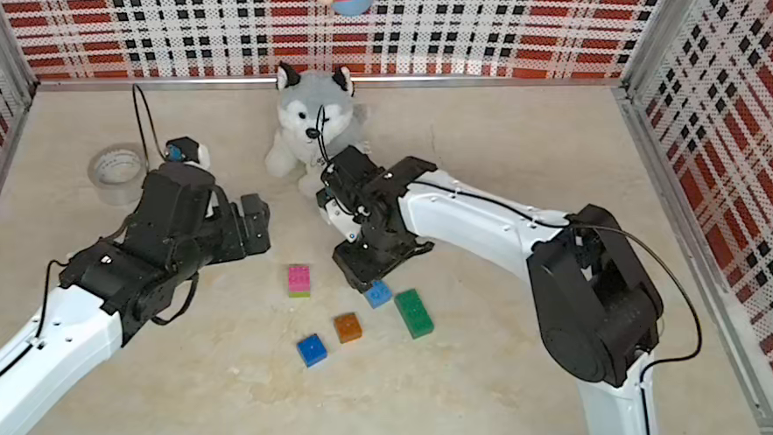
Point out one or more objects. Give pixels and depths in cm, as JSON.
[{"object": "pink green lego stack", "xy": [300, 281], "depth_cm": 94.1}, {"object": "green long lego brick", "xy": [411, 309], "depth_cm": 93.0}, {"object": "orange square lego brick", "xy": [347, 326], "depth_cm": 91.2}, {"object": "dark blue square lego brick", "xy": [312, 349], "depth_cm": 88.6}]
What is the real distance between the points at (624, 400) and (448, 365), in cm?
34.8
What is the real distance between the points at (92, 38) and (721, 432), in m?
1.17
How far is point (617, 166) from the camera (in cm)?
111.7
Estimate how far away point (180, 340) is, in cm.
91.6
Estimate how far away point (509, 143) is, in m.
1.13
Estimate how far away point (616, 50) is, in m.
1.23
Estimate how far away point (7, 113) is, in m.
1.24
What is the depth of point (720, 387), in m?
0.88
